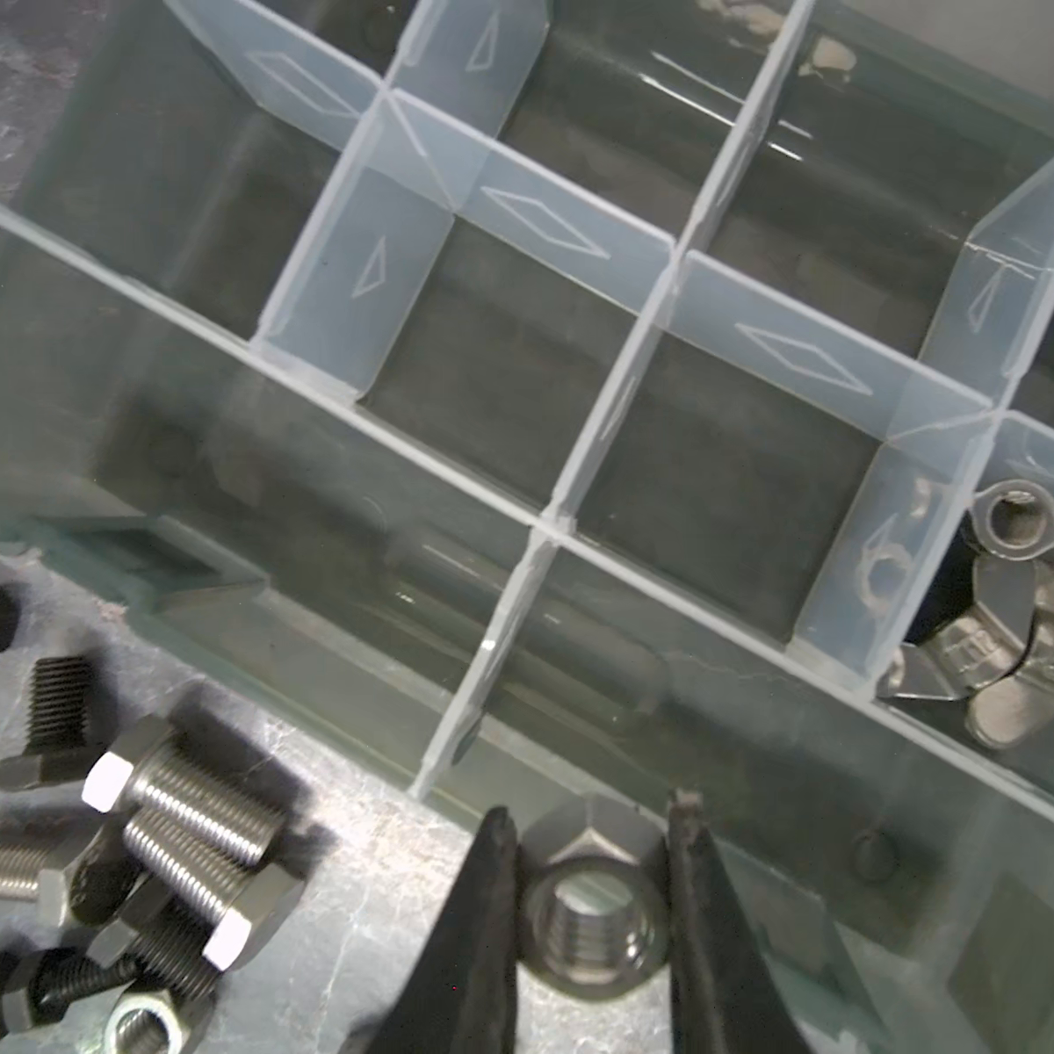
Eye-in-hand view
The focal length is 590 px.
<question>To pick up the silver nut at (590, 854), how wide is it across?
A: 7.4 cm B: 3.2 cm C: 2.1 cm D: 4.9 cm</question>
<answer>C</answer>
